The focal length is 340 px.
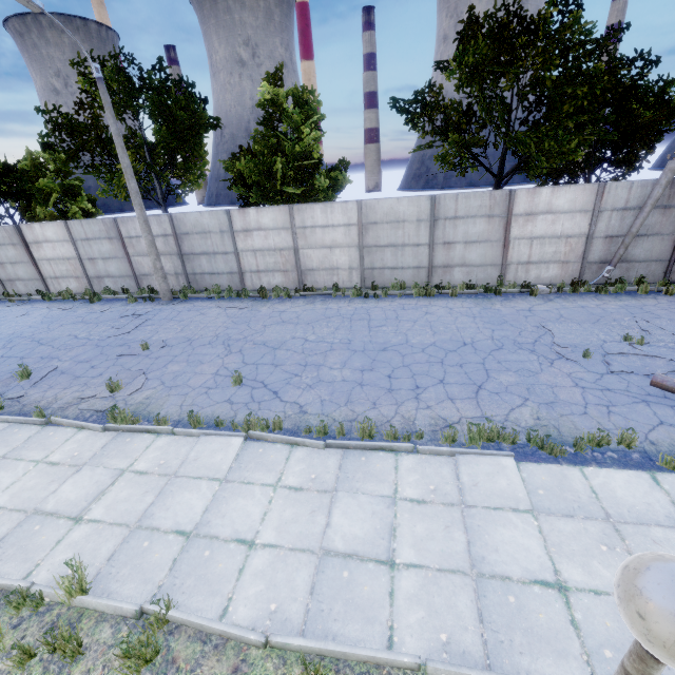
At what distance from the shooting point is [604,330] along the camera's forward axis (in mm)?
9883

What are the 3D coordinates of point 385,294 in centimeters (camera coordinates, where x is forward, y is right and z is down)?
(1400, 199, -177)

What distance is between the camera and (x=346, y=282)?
15281 mm

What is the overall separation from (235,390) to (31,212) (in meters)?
23.1

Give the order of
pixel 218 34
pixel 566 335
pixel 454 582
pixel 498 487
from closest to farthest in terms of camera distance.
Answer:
pixel 454 582
pixel 498 487
pixel 566 335
pixel 218 34

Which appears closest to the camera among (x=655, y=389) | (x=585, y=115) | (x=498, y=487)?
(x=498, y=487)

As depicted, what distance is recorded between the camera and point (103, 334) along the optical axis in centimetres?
1266

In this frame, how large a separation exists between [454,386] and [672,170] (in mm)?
11240

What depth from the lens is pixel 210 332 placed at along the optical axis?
12.1 metres

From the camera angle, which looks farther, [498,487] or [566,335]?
[566,335]

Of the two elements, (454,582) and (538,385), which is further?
(538,385)

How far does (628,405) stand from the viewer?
6906mm

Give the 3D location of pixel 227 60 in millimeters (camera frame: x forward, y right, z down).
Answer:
(76375, -24941, -62651)

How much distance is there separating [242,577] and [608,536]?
16.3ft

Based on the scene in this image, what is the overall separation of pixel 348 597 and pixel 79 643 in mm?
3132

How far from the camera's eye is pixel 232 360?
1004 cm

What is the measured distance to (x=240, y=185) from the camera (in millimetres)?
16953

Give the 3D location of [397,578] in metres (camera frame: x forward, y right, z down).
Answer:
(4.31, 0.76, 3.08)

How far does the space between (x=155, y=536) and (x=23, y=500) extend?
286 centimetres

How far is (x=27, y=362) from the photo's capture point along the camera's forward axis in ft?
36.1

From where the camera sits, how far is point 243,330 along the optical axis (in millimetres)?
12000

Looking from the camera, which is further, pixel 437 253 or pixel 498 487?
pixel 437 253

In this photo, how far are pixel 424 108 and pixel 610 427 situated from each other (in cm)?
1436
